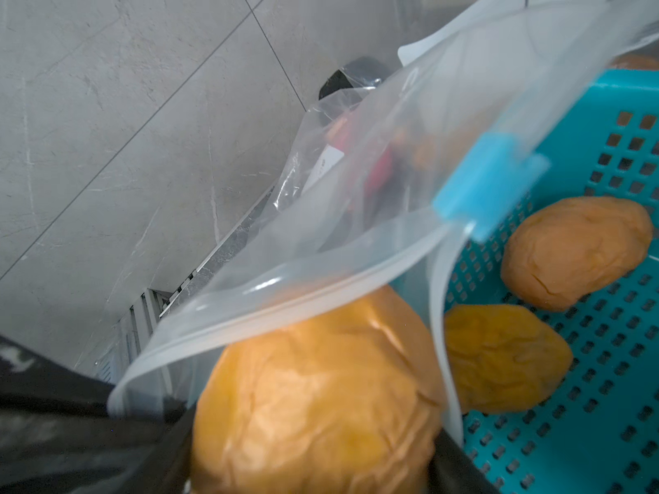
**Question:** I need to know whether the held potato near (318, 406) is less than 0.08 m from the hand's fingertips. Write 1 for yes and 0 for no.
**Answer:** 1

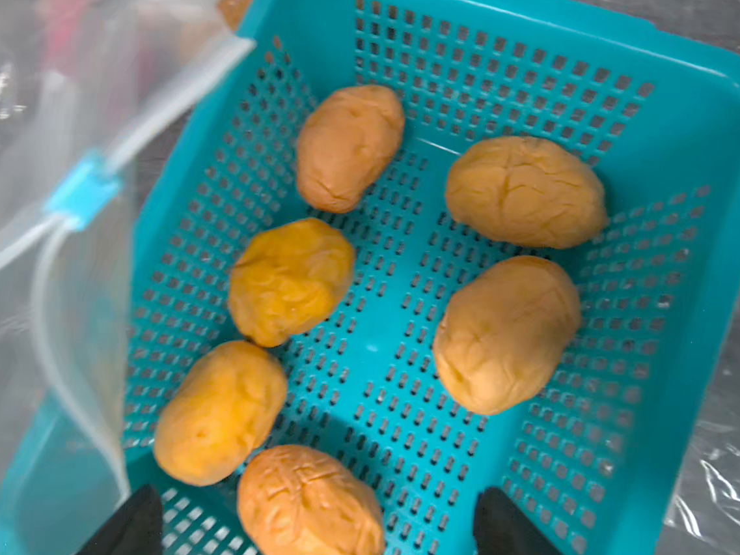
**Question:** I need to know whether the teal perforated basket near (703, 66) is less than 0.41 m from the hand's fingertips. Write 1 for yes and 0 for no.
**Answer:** 1

